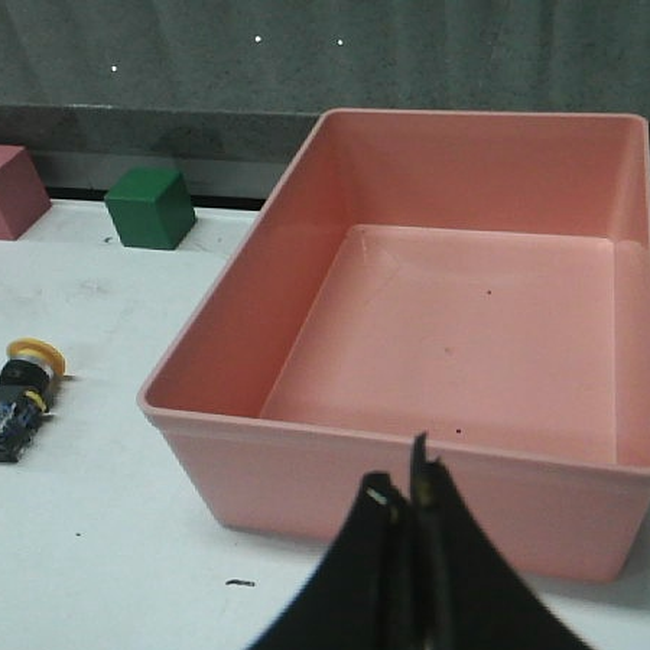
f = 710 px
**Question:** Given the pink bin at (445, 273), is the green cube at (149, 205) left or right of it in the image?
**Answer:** left

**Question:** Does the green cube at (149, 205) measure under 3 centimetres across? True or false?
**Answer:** false

